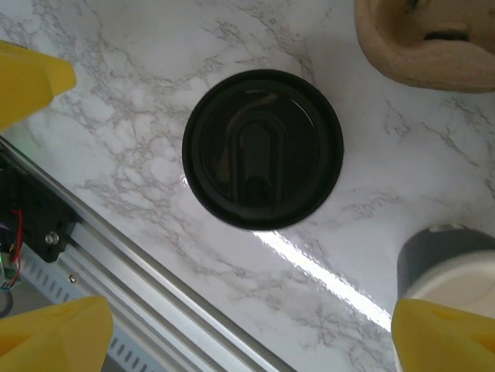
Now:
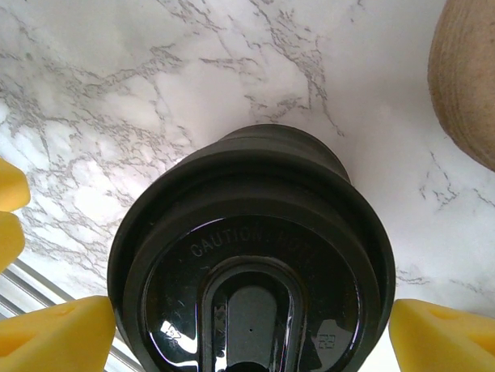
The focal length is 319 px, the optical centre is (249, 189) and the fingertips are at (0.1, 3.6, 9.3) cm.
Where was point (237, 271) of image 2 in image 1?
[248, 119]
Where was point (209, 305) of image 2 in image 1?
[237, 143]
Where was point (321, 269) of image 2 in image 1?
[294, 119]
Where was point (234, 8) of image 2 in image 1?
[253, 29]
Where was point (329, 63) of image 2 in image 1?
[312, 52]
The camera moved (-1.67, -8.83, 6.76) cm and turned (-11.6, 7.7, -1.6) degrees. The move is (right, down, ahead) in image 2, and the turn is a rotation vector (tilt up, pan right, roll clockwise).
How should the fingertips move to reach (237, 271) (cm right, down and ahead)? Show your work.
Match in image 1: (248, 119)
Lens distortion: small
With the camera's turn undone = (248, 119) rotated by (11.6, -7.7, 1.6) degrees = (206, 45)
Shift in y = 45 - 271 = -226 px
Pixels from centre = 45 - 189 = -144 px
Depth = (focal length * move down - pixels from centre * move ahead) / shift = (319 * (-8.83) - (-144) * 6.76) / (-226) = (-2816.77 - (-973.44)) / (-226) = -1843.33 / (-226) = 8.2 cm
Right of the camera = (x - centre x) * depth / focal length = (237 - 249) * 8.2 / 319 = -0.3 cm
Down from the camera = (y - centre y) * depth / focal length = (271 - 189) * 8.2 / 319 = 2.1 cm
Offset = (right, down, depth) - fingertips = (-0.3, 2.1, 8.2) - (0.1, 3.6, 9.3) = (-0.4, -1.5, -1.1) cm
Would the fingertips close on that exact spot? no
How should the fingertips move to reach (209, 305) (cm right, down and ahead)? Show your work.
Match in image 1: (237, 143)
Lens distortion: small
With the camera's turn undone = (237, 143) rotated by (11.6, -7.7, 1.6) degrees = (194, 72)
Shift in y = 72 - 305 = -233 px
Pixels from centre = 72 - 189 = -117 px
Depth = (focal length * move down - pixels from centre * move ahead) / shift = (319 * (-8.83) - (-117) * 6.76) / (-233) = (-2816.77 - (-790.92)) / (-233) = -2025.85 / (-233) = 8.7 cm
Right of the camera = (x - centre x) * depth / focal length = (209 - 249) * 8.7 / 319 = -1.1 cm
Down from the camera = (y - centre y) * depth / focal length = (305 - 189) * 8.7 / 319 = 3.2 cm
Offset = (right, down, depth) - fingertips = (-1.1, 3.2, 8.7) - (0.1, 3.6, 9.3) = (-1.2, -0.4, -0.6) cm
Would the fingertips close on that exact spot? yes
